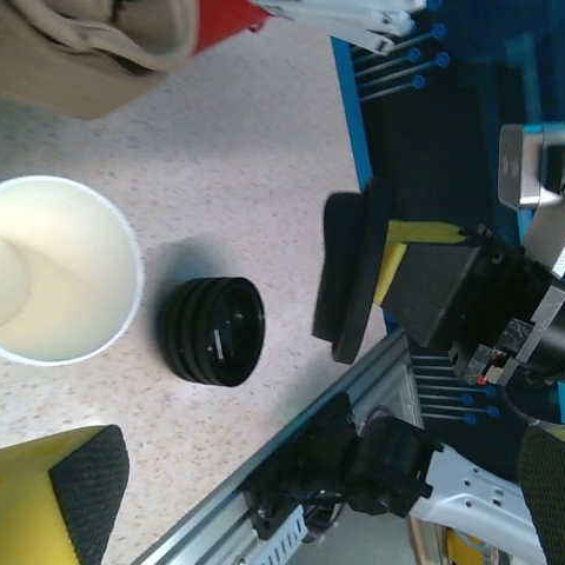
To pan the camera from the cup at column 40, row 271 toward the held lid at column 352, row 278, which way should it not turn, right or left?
left
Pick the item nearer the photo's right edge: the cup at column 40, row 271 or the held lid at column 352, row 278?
the held lid
